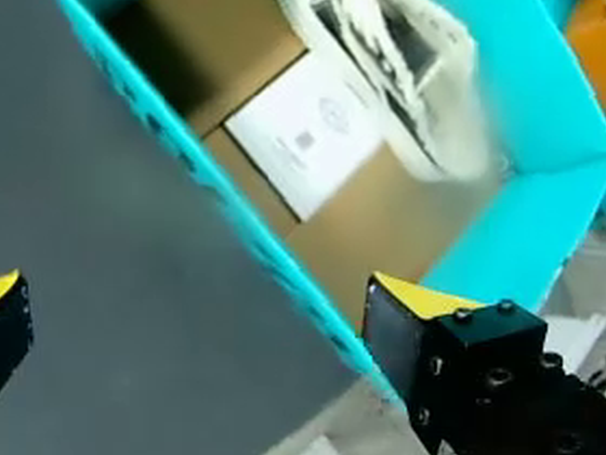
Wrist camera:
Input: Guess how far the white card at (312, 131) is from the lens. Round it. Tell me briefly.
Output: 16 inches from the camera.
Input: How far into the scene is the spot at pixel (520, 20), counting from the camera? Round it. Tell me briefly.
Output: The depth is 13 inches.
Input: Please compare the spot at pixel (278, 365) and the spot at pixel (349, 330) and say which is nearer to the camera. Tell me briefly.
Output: The spot at pixel (349, 330), by the look of it.
